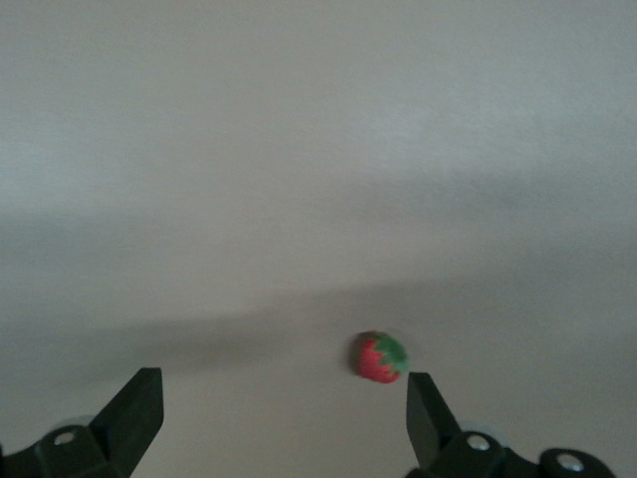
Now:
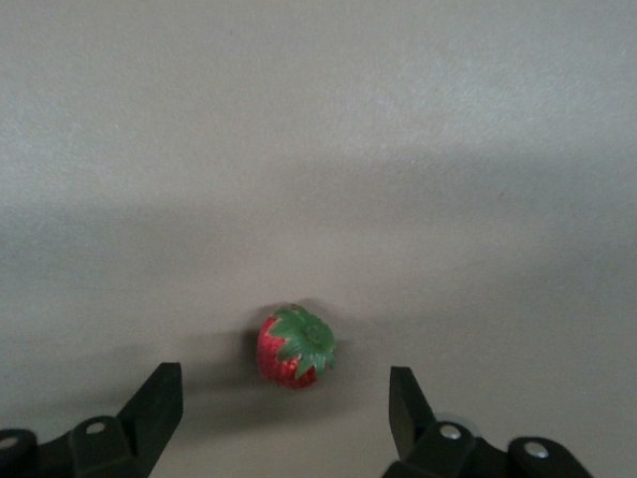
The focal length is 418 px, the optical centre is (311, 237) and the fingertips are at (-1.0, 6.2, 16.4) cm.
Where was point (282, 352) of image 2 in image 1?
[381, 362]
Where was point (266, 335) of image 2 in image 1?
[369, 351]
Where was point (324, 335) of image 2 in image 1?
[404, 351]
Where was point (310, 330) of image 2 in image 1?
[396, 348]
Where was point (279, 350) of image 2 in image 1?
[379, 361]
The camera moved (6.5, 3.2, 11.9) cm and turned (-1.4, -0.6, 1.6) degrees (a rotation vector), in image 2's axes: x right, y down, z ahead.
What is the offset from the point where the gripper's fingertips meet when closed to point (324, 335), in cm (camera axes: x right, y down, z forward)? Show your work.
Match in image 1: (404, 351)
Lens distortion: small
Corrected for the turn = (404, 351) rotated by (1.4, 0.6, -1.6) degrees = (411, 338)
Shift in x = 411 - 324 = 87 px
Pixels from centre = 411 - 311 = 100 px
Depth = (focal length · move right - pixels from centre · move ahead) / shift = (418 · 6.5 - 100 · 11.9) / 87 = (2717 - 1190) / 87 = 1527 / 87 = 17.6 cm
Right of the camera = (x - centre x) · depth / focal length = (324 - 311) · 17.6 / 418 = 0.5 cm
Down from the camera = (y - centre y) · depth / focal length = (335 - 237) · 17.6 / 418 = 4.1 cm
Offset = (right, down, depth) - fingertips = (0.5, 4.1, 17.6) - (-1.0, 6.2, 16.4) = (1.5, -2.1, 1.2) cm
Between the fingers? no
